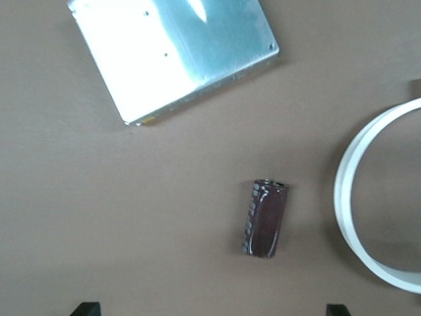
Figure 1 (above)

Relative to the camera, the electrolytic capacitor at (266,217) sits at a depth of 31.2 centimetres.
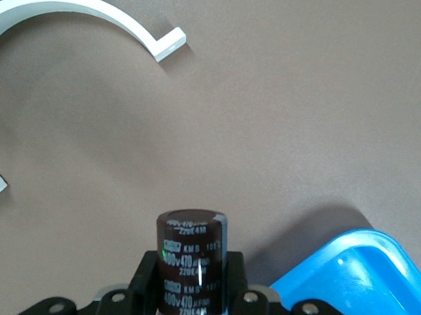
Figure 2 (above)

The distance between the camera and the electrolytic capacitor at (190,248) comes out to 12.8 centimetres.
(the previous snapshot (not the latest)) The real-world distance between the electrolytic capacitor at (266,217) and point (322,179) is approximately 6.2 centimetres.
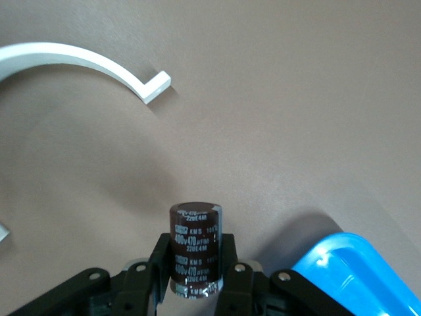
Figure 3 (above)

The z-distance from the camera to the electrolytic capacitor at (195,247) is 12.7 centimetres.
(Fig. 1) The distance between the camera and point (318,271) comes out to 33.2 centimetres.
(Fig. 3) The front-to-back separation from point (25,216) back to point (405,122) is 4.4 centimetres.
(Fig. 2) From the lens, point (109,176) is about 26.2 centimetres away.
